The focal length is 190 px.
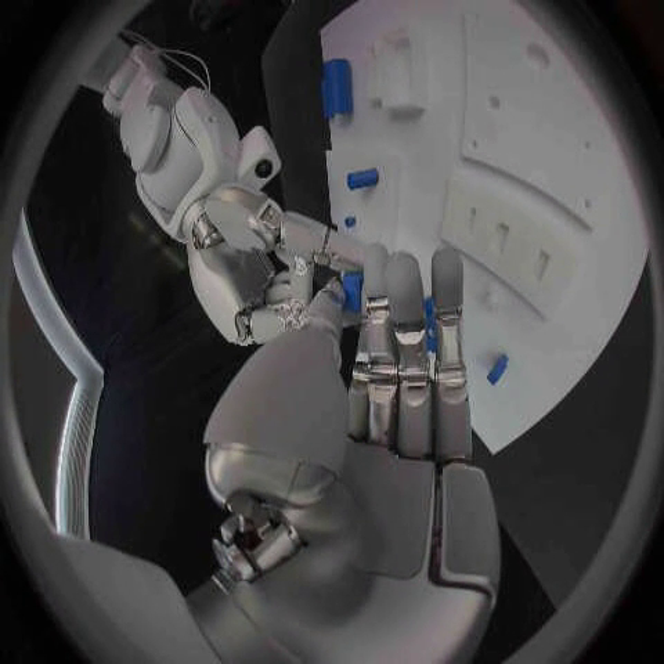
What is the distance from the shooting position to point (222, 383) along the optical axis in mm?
808

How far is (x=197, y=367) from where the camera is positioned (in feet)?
2.884

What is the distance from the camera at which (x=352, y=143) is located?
0.678 feet

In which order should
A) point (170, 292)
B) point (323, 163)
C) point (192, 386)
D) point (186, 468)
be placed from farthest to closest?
point (170, 292), point (192, 386), point (186, 468), point (323, 163)

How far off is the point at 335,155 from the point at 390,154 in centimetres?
10.9

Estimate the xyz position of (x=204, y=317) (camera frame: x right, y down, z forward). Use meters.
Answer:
(-0.897, -0.082, 1.110)

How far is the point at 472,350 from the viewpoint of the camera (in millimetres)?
182

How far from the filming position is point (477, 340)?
0.561ft

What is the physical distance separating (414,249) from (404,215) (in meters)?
0.034

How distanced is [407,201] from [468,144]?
89 millimetres

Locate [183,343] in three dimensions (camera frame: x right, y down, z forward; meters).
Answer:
(-0.993, 0.058, 1.000)

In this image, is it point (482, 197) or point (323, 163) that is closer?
point (482, 197)

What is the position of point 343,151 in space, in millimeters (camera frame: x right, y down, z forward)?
(11, -197, 215)

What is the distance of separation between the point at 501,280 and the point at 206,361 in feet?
3.800

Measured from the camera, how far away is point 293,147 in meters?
0.357

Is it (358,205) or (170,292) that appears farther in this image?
(170,292)

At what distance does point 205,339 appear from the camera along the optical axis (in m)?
0.991

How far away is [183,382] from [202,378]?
0.147 metres

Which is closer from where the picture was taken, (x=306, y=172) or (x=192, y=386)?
(x=306, y=172)

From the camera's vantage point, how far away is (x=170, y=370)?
88.7 cm

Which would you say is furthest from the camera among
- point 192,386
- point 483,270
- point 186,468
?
point 192,386

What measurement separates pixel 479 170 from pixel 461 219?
0.124 feet

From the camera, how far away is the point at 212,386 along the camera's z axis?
803 mm
